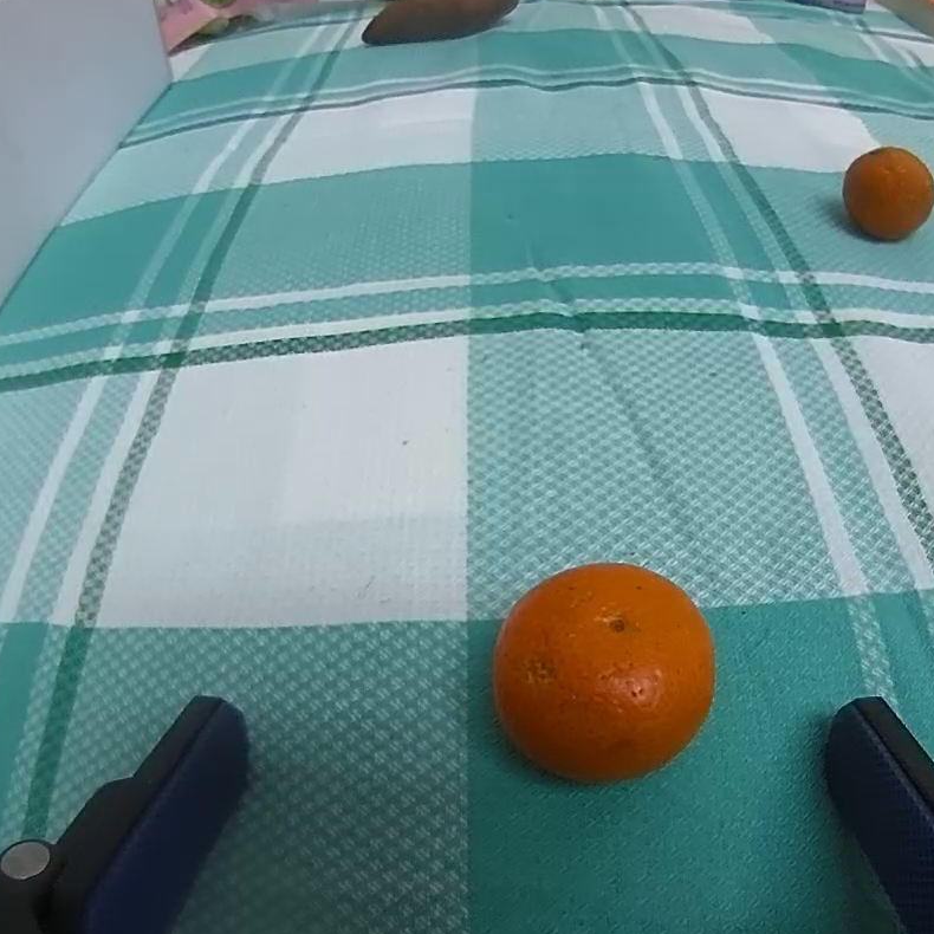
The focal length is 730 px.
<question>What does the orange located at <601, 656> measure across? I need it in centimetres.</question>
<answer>3.1 centimetres.</answer>
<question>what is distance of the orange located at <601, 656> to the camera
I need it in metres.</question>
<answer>0.095 metres.</answer>
